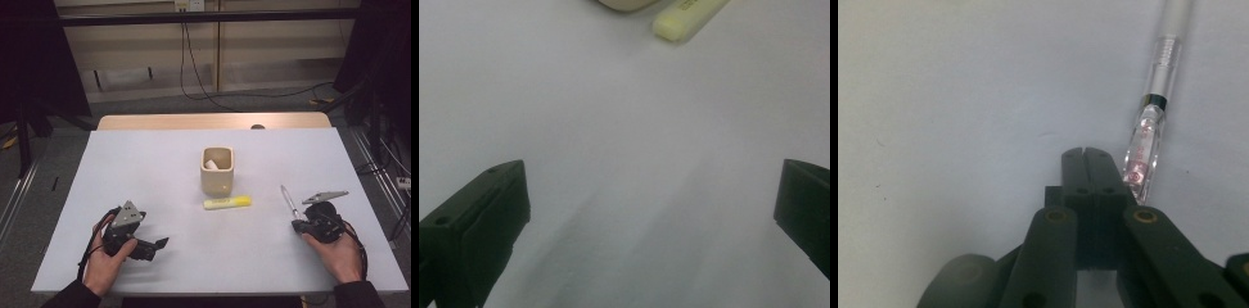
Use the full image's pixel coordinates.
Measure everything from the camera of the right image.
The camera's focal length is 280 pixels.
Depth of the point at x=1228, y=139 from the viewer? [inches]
~4.4 in
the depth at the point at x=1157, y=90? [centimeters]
~12.0 cm
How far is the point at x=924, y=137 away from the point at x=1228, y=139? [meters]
~0.133 m
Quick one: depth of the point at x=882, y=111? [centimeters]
~13.8 cm
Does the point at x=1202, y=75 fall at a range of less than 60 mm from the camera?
no
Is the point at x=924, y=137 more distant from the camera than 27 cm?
no
